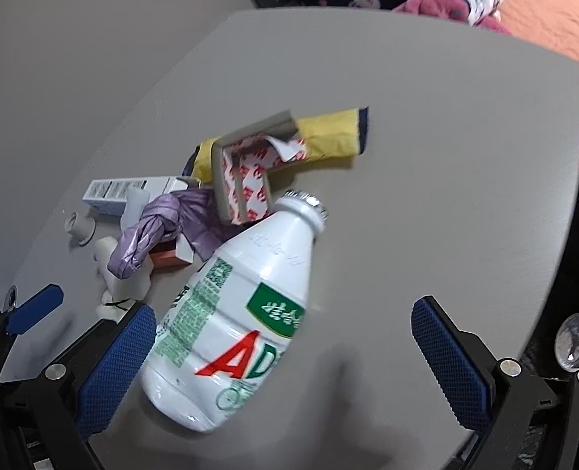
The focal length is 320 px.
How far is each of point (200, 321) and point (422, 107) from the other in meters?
0.204

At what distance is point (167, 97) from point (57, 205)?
224mm

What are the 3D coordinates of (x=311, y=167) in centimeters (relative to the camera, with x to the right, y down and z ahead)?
(1.5, -4.7, 21.6)

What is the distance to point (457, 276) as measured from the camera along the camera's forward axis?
14.9cm

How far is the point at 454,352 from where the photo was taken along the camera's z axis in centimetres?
7.9

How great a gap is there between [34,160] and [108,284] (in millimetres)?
277

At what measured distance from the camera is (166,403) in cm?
13.6

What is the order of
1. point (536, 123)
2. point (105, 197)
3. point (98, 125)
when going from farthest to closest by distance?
point (98, 125) > point (105, 197) > point (536, 123)

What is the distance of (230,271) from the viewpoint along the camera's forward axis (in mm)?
151

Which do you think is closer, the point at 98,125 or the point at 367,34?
the point at 367,34

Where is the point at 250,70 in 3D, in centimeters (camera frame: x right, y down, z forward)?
(-4.3, -17.8, 30.6)

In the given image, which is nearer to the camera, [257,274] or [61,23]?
[257,274]

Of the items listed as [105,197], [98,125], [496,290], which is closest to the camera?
[496,290]

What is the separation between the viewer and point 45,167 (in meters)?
0.326

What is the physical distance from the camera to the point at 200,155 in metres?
0.234

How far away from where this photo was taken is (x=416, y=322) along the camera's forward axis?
0.356 feet

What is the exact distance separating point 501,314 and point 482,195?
71 mm

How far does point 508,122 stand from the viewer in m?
0.169

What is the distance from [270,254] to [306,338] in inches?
2.08

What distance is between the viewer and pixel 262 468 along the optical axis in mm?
139

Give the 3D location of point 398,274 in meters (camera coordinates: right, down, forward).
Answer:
(0.059, 0.022, 0.163)

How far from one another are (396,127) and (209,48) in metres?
0.317

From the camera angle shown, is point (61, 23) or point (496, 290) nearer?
point (496, 290)
